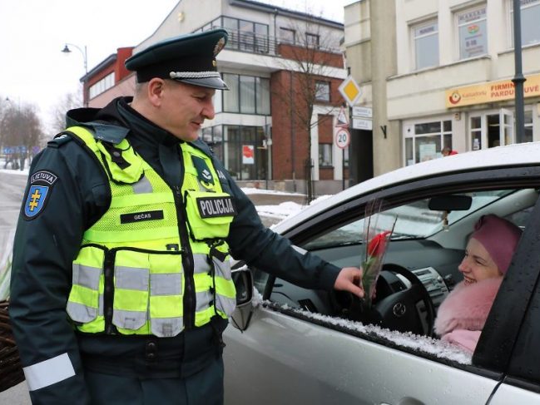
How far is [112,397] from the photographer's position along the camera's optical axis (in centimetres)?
145

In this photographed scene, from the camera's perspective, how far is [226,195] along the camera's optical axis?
1708 millimetres

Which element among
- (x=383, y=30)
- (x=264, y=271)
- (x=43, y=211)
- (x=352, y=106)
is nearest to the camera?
(x=43, y=211)

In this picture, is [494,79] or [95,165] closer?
[95,165]

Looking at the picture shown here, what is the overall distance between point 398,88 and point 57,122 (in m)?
43.2

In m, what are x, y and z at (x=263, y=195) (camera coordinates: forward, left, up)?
(26.38, 0.34, 0.38)

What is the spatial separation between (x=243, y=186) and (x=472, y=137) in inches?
631

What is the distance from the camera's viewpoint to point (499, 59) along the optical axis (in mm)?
15647

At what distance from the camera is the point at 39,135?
80.2m

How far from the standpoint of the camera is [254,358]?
75.4 inches

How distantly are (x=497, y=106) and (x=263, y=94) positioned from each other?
1716cm

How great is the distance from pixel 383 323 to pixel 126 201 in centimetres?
102

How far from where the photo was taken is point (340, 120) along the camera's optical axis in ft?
40.2

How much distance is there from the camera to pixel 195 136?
1.73 metres

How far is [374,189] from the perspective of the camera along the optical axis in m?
1.77

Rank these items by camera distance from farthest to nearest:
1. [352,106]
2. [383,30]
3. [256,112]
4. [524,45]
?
[256,112], [383,30], [524,45], [352,106]

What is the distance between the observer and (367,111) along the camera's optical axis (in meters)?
11.3

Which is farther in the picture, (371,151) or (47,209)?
(371,151)

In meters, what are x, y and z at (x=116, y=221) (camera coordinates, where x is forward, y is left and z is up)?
(1.45, 0.43, -0.05)

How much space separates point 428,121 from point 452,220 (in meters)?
16.0

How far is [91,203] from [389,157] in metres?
18.6

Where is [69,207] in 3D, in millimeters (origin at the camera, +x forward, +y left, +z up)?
(1408, 542, -13)

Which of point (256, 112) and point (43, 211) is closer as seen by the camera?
point (43, 211)
